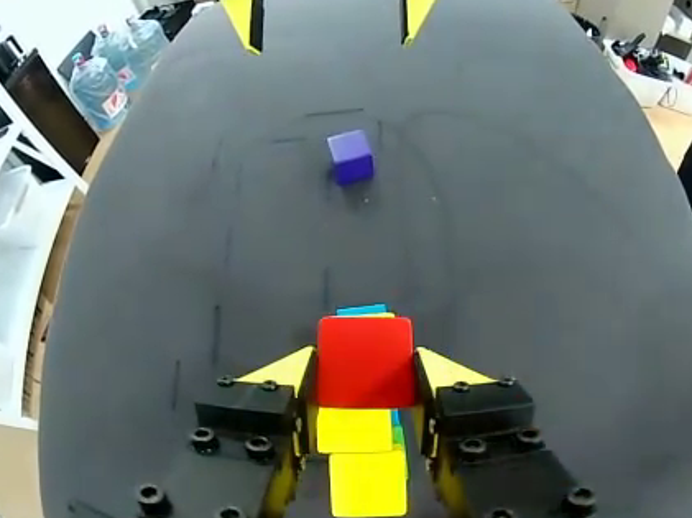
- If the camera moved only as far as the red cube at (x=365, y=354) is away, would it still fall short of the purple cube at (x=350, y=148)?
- yes
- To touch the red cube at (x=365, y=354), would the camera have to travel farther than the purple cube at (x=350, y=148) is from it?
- no
